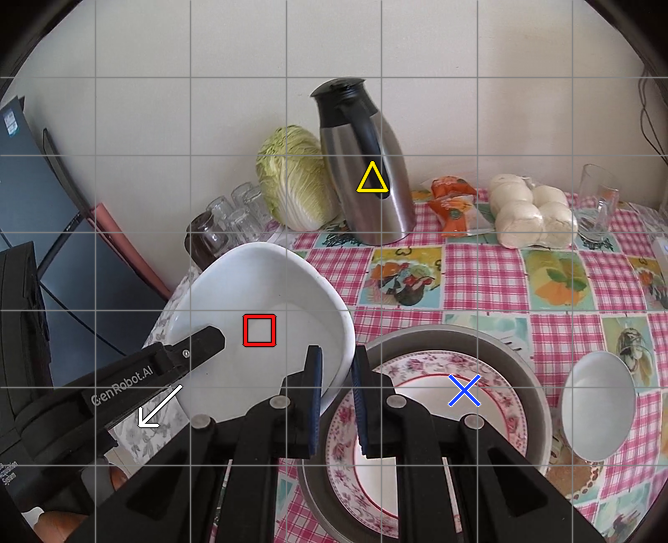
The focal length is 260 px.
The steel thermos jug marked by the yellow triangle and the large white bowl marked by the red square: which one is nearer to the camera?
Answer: large white bowl
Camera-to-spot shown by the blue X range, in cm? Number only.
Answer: 21.5
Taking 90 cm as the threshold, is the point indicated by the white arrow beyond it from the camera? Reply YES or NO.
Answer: NO
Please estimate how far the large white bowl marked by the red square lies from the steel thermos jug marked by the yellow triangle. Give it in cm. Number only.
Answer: 22.9
